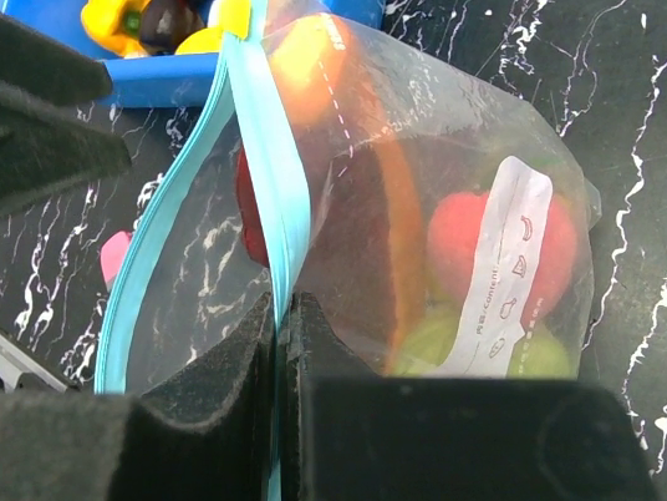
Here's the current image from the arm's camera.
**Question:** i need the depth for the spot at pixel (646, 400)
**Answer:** It's about 12.1 in away.

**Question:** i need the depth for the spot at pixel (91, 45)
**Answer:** It's about 22.6 in away.

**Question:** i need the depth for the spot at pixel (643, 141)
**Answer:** It's about 13.1 in away.

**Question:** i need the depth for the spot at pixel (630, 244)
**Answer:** It's about 12.8 in away.

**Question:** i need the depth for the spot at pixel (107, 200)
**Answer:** It's about 22.2 in away.

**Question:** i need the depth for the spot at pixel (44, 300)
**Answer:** It's about 23.1 in away.

